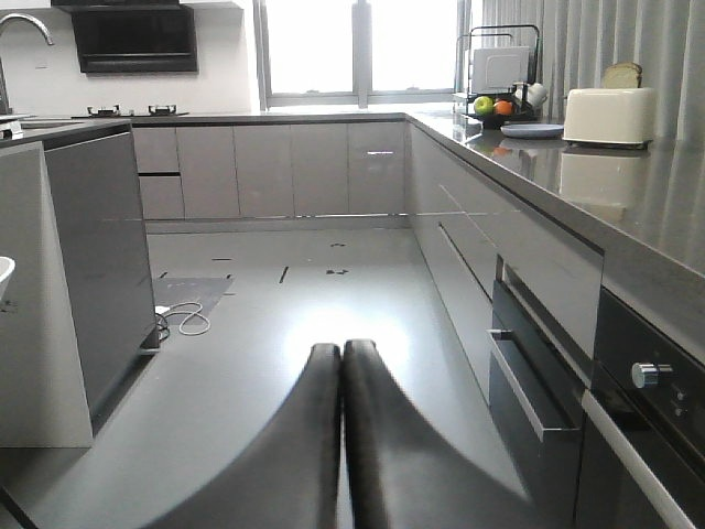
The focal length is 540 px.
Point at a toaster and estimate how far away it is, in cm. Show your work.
Location: (603, 116)
Endpoints: (609, 88), (609, 146)
Size in pixels = 146 - 88 = 58 px
True size ~ 15.1 cm
Distance = focal length * true size / size in pixels = 540 * 15.1 / 58 = 140.6 cm
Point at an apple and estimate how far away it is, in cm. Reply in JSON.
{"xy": [483, 105], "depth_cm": 221.7}
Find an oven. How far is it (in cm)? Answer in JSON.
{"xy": [642, 474], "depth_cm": 65.9}
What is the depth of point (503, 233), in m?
1.333
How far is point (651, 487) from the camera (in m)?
0.638
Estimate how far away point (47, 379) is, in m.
1.562
